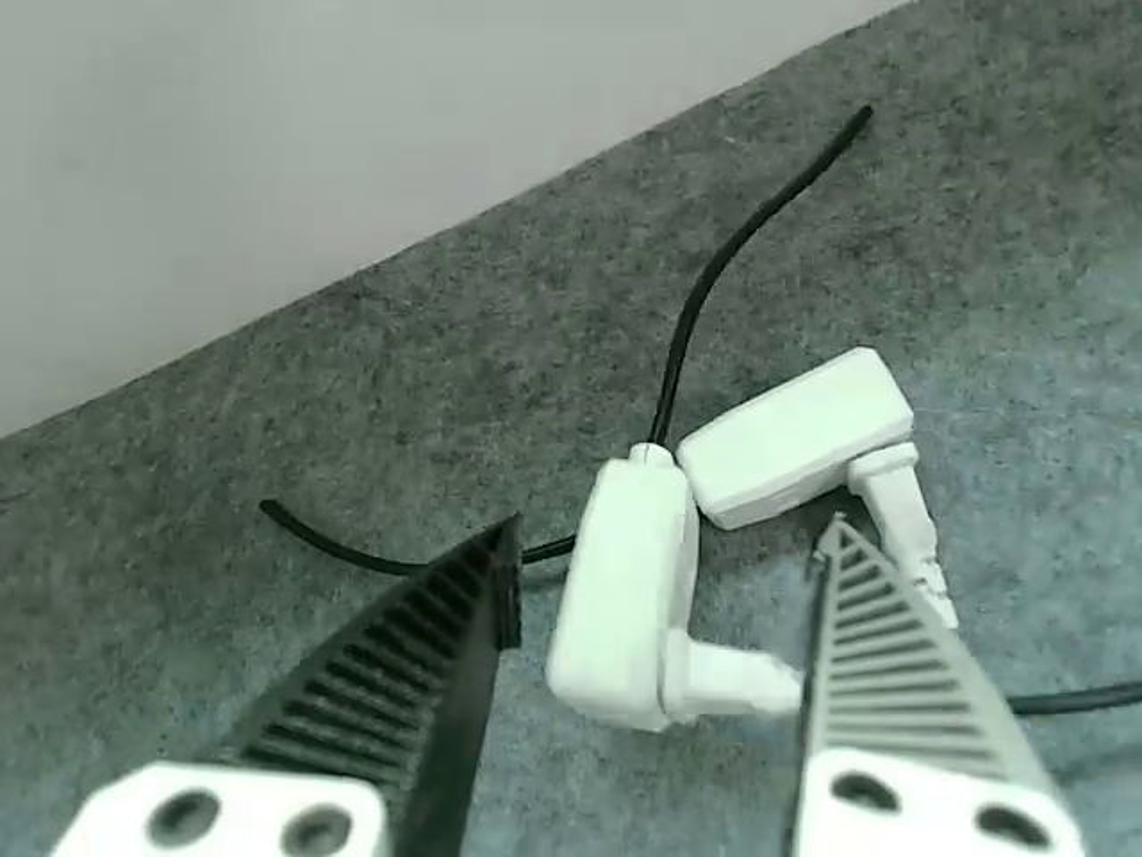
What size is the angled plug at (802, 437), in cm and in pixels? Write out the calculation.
True size: about 5.0 cm
Edge pixels: (694, 492), (900, 389)
Apparent size = sqrt((900 - 694)^2 + (492 - 389)^2) = 230 px
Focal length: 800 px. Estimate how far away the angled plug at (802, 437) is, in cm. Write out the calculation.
Depth = focal length * true size / apparent size = 800 * 5.0 / 230 = 17.4 cm
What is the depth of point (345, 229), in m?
0.25
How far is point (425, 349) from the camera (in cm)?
24.7
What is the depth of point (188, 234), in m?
0.24
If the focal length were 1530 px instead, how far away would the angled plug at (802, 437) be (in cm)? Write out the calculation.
Depth = focal length * true size / apparent size = 1530 * 5.0 / 230 = 33.3 cm
